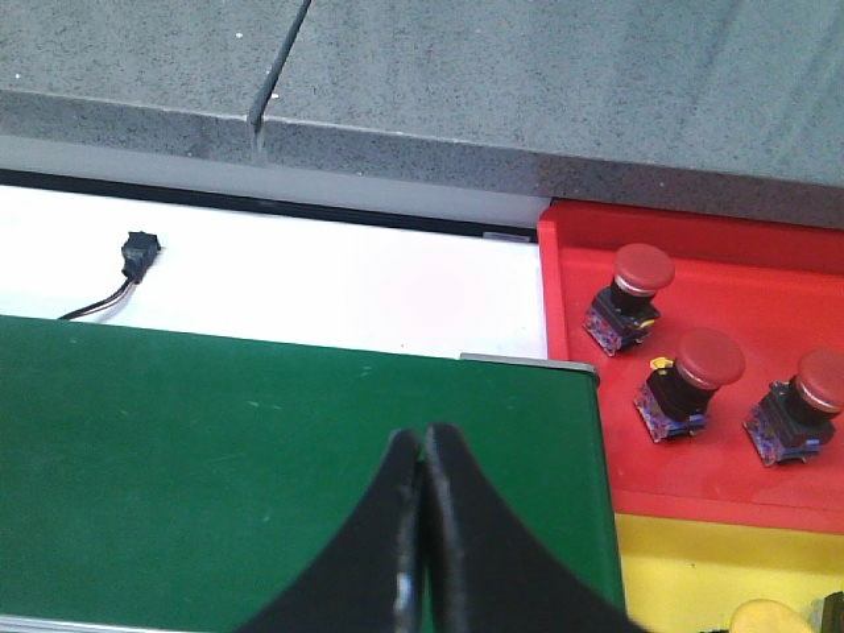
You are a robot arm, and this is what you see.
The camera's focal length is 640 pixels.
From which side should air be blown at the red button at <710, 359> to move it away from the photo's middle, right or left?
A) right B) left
B
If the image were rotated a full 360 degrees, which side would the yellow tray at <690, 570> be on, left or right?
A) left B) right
B
